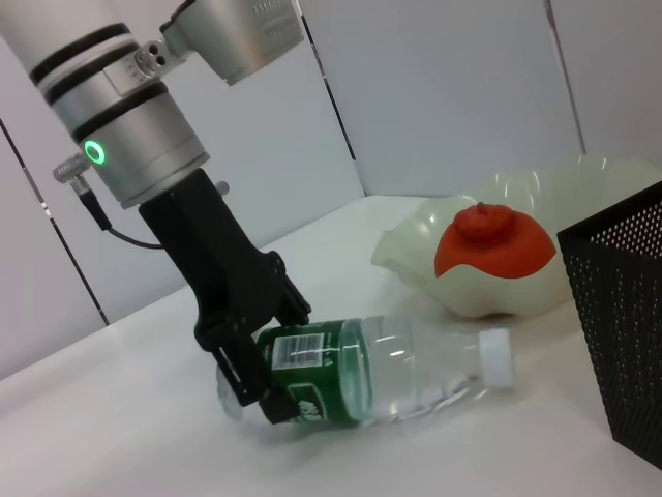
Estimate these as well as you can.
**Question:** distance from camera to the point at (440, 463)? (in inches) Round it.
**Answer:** 13 in.

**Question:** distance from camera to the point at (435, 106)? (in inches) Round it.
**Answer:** 28 in.

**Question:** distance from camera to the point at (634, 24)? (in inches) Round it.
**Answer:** 19 in.

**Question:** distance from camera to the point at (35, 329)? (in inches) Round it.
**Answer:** 30 in.

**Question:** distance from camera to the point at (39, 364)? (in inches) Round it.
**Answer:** 29 in.

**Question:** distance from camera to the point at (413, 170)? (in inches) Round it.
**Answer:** 32 in.

